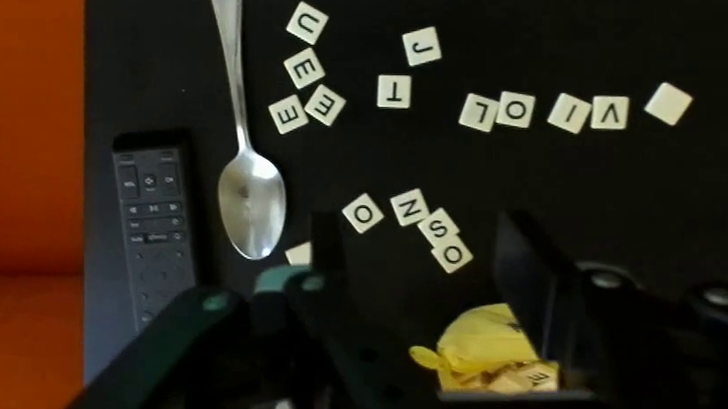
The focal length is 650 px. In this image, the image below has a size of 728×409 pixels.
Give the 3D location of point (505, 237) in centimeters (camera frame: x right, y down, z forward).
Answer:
(3.5, 0.8, 16.7)

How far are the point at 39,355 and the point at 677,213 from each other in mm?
660

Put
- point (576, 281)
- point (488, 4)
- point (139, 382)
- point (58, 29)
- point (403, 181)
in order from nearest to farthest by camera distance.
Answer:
1. point (139, 382)
2. point (576, 281)
3. point (488, 4)
4. point (403, 181)
5. point (58, 29)

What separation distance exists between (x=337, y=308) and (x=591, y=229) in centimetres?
32.4

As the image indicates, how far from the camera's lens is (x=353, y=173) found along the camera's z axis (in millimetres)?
398

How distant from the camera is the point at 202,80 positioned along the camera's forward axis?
38.4 cm

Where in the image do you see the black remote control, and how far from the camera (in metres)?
[154,230], 0.391 metres

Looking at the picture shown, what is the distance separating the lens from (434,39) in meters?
0.377

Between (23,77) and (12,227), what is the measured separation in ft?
0.671

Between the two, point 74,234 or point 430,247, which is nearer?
point 430,247

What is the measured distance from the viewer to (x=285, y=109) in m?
0.387

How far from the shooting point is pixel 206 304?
11.5 centimetres

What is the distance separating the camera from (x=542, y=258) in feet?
0.472

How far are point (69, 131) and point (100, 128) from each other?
474mm

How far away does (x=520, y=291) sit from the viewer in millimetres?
156

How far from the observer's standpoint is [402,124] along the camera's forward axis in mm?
391

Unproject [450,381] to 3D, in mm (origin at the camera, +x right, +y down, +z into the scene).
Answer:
(52, 108, 411)

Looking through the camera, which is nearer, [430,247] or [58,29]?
[430,247]

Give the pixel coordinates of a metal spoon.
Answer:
(251, 203)
